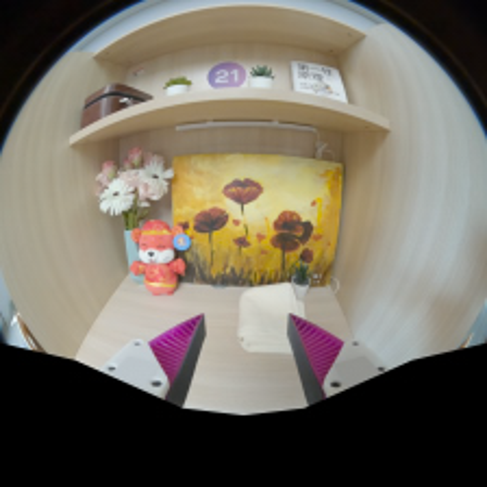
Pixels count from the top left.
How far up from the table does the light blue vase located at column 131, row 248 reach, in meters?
roughly 0.190 meters
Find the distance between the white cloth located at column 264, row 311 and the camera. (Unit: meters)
roughly 0.458 meters
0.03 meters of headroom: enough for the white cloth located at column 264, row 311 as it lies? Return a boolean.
false
